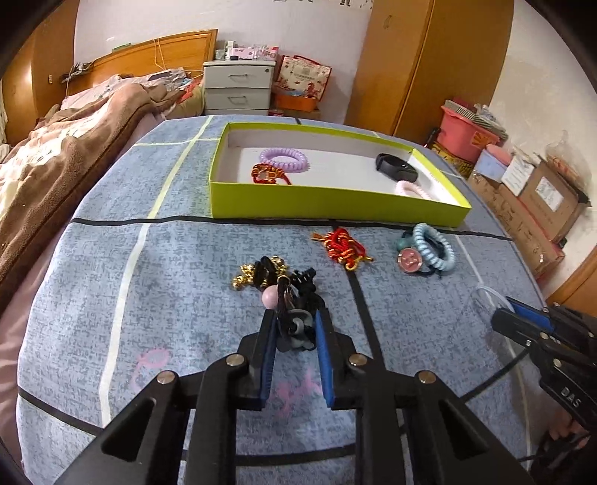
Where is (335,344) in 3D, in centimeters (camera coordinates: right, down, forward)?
(1.6, 3.6, 8.8)

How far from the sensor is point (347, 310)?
0.138m

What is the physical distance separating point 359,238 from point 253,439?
0.525 ft

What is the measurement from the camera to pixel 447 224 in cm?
21.7

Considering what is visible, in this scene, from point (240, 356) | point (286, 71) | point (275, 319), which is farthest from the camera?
point (286, 71)

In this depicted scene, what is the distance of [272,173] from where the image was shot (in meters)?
0.215

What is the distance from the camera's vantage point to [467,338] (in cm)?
13.4

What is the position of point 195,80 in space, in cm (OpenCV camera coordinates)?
(-62.3, -110.0, 101.3)

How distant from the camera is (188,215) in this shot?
168 millimetres

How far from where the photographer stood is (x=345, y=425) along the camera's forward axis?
9.1 centimetres

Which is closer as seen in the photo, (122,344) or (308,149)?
(122,344)

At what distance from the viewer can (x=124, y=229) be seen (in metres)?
0.148

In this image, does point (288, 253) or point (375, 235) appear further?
point (375, 235)

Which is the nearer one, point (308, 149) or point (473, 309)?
point (473, 309)

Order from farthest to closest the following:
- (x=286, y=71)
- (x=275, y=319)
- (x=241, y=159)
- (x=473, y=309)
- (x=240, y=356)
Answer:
(x=286, y=71), (x=241, y=159), (x=473, y=309), (x=275, y=319), (x=240, y=356)

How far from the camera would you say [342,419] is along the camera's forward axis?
0.305 ft

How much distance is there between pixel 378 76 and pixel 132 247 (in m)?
1.466

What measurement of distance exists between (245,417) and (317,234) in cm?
13.4

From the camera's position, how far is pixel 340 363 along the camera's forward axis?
0.077 meters

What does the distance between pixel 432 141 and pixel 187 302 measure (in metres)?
1.247

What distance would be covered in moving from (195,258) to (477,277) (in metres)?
0.256

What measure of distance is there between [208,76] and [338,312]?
1.346 m

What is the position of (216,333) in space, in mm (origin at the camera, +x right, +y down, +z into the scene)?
(-44, 43, 117)
